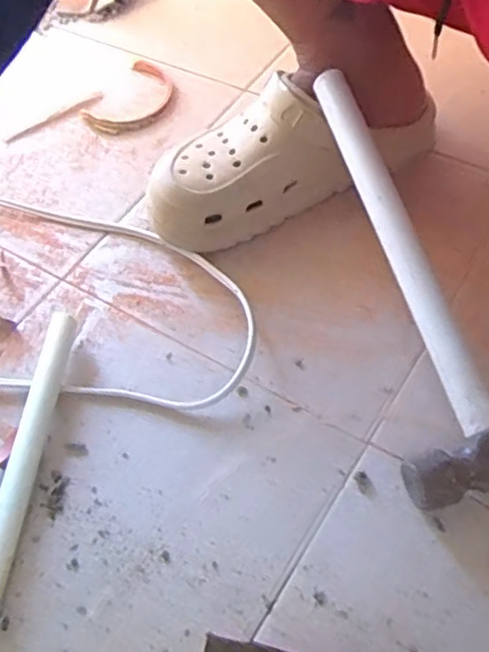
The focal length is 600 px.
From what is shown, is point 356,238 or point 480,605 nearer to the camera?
point 480,605

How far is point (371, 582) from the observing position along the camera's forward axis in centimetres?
36.3

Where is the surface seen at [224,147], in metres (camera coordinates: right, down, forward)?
(-0.017, -0.151, 0.518)

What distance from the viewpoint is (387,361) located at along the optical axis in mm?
454

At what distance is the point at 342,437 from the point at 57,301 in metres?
0.26

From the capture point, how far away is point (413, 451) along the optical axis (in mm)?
411

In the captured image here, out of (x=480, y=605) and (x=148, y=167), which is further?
(x=148, y=167)

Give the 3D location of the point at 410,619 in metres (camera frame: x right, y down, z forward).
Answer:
(0.098, 0.173, 0.348)

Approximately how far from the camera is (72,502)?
40.0 centimetres

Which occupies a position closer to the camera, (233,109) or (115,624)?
(115,624)

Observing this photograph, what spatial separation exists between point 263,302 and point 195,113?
260 mm

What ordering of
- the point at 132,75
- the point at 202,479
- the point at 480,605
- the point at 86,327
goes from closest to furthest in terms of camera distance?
the point at 480,605, the point at 202,479, the point at 86,327, the point at 132,75

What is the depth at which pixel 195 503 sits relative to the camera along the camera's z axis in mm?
398

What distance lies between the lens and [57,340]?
0.45 m

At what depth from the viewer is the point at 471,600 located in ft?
1.15

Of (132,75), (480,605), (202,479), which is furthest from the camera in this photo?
(132,75)

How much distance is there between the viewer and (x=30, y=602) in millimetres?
362

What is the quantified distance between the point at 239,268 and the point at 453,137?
0.27 m

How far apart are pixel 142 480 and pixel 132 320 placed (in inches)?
5.53

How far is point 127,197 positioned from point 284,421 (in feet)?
0.90

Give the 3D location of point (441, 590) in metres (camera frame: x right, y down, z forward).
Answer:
(0.119, 0.160, 0.357)

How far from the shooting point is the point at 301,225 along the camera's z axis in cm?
53.4

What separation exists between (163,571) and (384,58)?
0.43 metres
